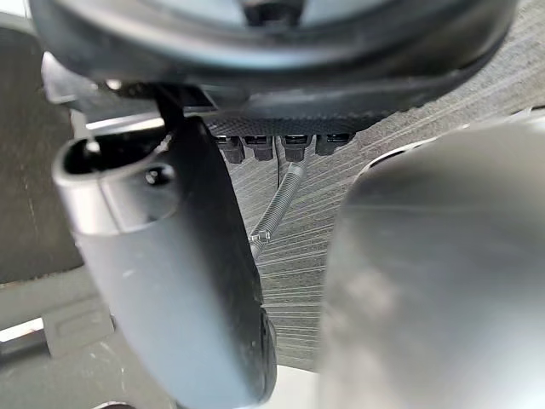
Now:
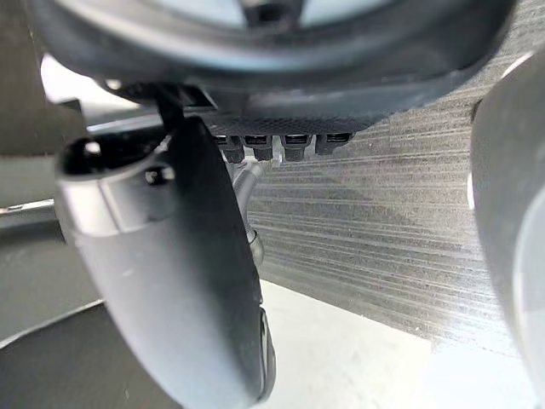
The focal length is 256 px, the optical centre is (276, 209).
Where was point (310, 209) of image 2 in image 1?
[317, 276]
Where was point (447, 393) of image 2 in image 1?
out of view
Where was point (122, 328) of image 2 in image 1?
on the gripper
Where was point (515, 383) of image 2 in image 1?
out of view
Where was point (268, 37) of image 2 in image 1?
on the gripper
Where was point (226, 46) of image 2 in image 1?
on the gripper
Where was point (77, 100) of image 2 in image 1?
on the gripper
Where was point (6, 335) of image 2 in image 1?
out of view
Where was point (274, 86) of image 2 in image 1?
on the gripper
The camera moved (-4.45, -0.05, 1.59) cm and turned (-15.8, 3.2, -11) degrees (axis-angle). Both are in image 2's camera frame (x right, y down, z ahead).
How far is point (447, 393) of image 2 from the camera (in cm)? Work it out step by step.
In image 1: out of view, so can't triangulate
Estimated depth ~ 67.7 cm
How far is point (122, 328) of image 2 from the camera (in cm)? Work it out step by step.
In image 1: it moves with the camera, so can't triangulate
Estimated depth ~ 5.7 cm
